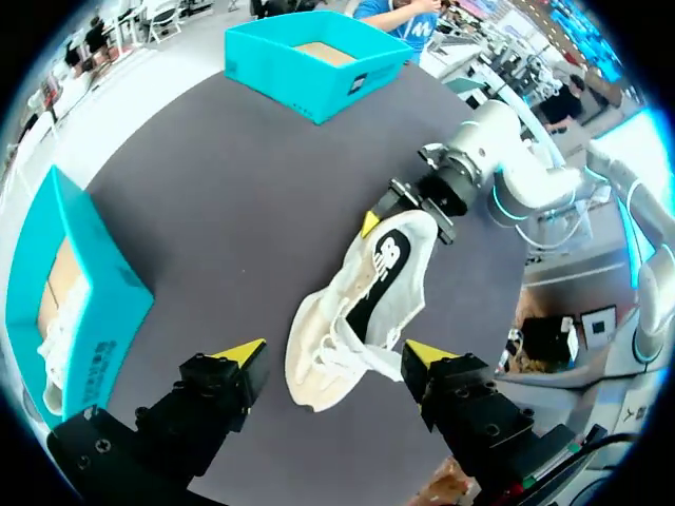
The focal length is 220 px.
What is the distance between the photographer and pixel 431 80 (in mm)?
584

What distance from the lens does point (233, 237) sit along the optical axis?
0.973 ft

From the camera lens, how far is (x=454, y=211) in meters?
0.273

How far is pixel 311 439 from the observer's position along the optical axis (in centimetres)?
25.9

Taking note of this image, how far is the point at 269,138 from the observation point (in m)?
0.346

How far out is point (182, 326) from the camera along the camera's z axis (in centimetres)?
24.9

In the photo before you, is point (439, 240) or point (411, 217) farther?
point (439, 240)

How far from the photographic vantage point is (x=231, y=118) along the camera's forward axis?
0.335 metres

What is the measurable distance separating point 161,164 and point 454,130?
2.405ft

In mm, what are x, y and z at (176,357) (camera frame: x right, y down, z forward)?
(-227, 143, 235)

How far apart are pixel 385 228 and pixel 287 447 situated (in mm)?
357

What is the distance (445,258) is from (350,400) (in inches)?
11.87

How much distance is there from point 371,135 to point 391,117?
4.17 inches

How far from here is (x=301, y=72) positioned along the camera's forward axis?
279 millimetres

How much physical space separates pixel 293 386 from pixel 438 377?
20.9 cm

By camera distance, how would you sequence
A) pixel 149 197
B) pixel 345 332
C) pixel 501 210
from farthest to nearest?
pixel 501 210 → pixel 149 197 → pixel 345 332

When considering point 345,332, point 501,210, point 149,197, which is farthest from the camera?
point 501,210

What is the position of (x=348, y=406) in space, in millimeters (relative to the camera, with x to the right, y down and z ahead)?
(19, 226, 286)

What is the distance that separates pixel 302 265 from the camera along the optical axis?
1.036 ft

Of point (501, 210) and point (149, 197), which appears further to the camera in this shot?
point (501, 210)

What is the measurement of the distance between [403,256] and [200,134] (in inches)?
16.46

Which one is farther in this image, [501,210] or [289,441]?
[501,210]

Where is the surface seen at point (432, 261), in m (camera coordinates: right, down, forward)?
(0.176, 0.007, 0.379)
